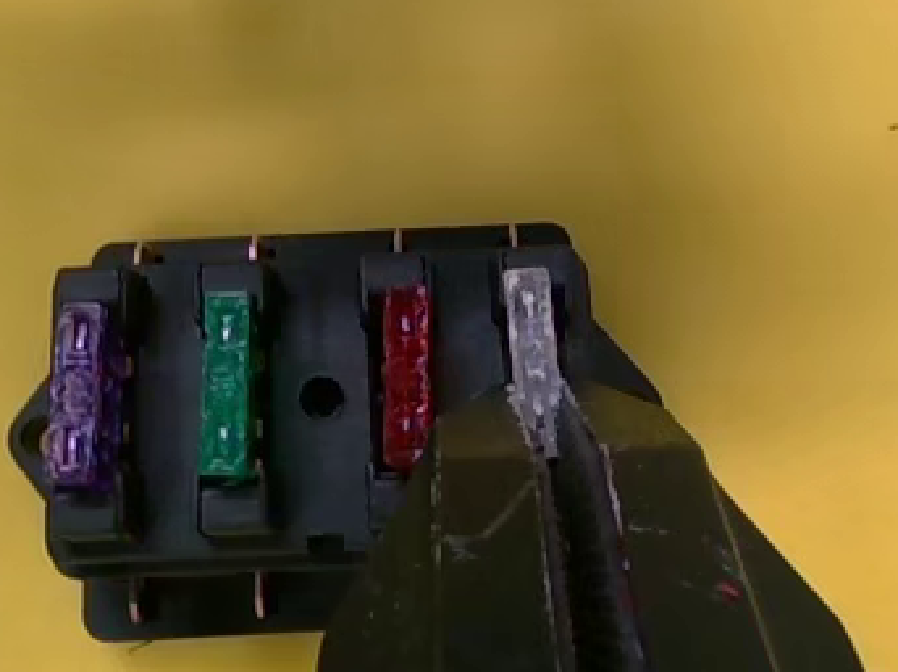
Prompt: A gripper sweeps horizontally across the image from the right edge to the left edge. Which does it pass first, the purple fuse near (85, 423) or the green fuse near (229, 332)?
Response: the green fuse

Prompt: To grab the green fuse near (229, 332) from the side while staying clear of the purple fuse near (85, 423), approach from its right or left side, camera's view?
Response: right

